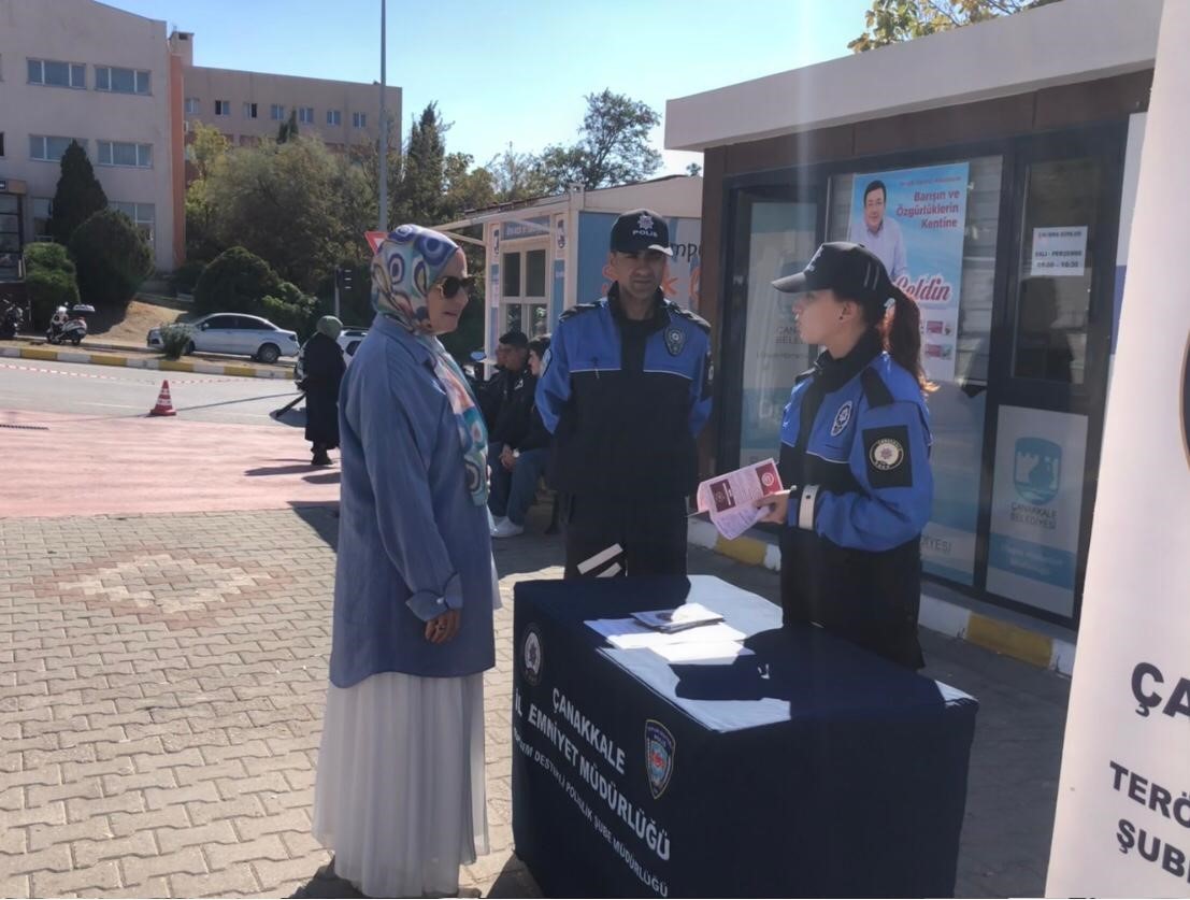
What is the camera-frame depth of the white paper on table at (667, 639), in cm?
279.9
